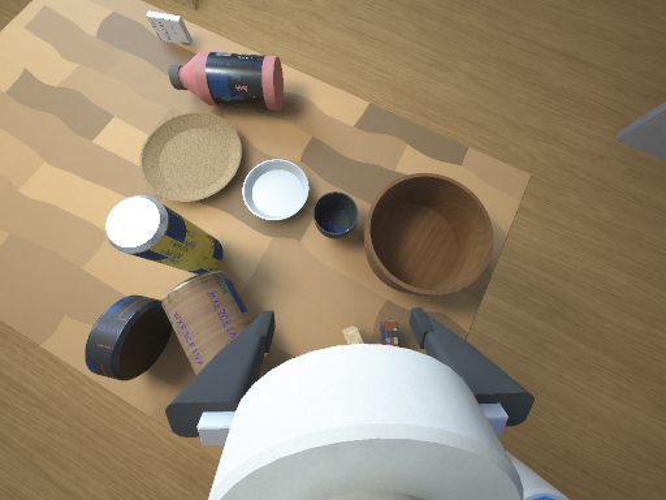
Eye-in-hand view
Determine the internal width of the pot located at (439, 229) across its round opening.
0.131 m
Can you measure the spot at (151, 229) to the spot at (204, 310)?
0.093 m
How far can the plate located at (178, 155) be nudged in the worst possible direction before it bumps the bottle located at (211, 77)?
0.011 m
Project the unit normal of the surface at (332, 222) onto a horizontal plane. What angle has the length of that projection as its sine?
0°
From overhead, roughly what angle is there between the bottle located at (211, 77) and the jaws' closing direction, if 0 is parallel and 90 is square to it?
6°
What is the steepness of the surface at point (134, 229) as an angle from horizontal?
0°
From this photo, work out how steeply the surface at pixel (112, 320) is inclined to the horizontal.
24°
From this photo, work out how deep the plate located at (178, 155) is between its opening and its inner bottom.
0.010 m
